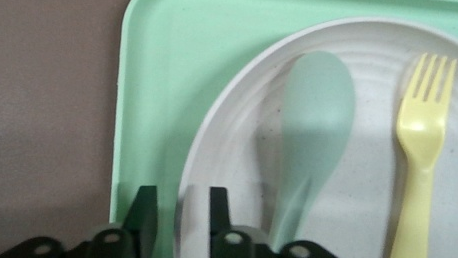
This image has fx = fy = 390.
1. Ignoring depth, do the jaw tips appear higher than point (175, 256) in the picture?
Yes.
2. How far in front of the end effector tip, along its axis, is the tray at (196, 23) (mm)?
43
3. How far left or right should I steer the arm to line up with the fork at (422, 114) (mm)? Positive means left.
-124
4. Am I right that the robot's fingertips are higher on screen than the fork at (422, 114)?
No.
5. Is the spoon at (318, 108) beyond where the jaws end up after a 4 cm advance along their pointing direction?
No.
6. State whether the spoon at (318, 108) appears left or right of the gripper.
right
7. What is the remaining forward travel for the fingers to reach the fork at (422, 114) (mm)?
43
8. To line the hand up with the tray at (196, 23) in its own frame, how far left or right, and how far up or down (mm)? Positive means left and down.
-5, -87
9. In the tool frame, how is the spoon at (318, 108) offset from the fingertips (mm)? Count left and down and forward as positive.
-65, -45, 30
